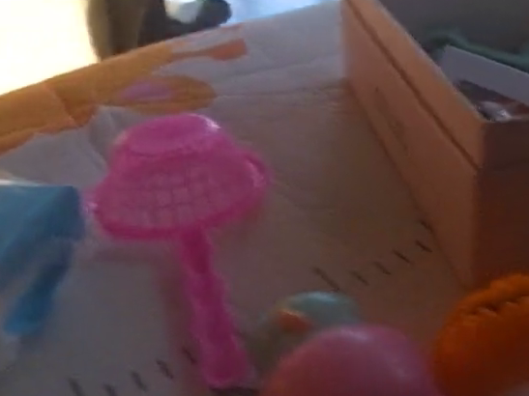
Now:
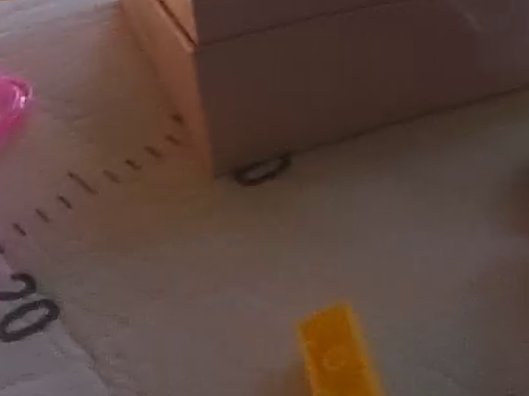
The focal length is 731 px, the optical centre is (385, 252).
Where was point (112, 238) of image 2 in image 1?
hidden
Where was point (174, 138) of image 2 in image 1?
[423, 245]
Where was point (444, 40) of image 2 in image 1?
out of view
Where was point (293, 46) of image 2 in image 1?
out of view
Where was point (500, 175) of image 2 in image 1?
out of view
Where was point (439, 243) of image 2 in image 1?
out of view
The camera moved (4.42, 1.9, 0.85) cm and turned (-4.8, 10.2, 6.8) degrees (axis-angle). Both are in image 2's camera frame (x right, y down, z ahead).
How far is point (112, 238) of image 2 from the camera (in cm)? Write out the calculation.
In image 1: hidden, so can't triangulate
Depth ≈ 23.0 cm
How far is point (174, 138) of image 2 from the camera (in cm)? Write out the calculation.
In image 1: (423, 245)
Lens distortion: too large to triangulate
Depth ≈ 27.2 cm
